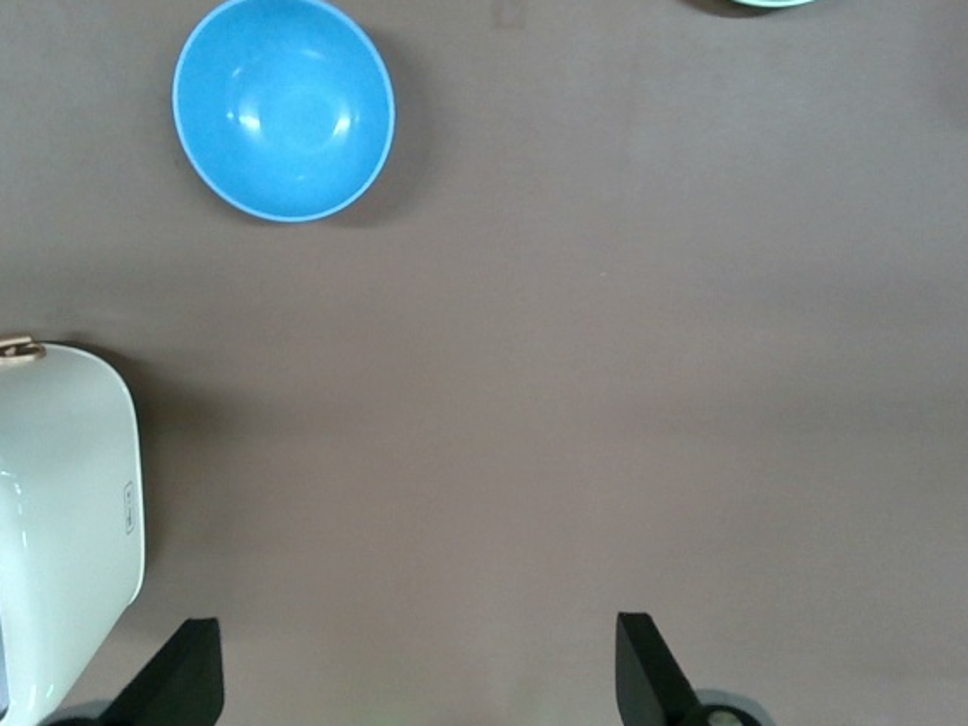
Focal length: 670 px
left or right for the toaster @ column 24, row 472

left

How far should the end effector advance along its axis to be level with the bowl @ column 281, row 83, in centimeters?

30.0 centimeters

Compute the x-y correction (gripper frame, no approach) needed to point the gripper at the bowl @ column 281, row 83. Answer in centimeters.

left: 11.3 centimeters, up: 23.2 centimeters

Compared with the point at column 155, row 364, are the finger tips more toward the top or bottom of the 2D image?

bottom

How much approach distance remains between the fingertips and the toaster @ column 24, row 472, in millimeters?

211 millimeters

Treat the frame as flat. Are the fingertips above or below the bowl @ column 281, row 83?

below

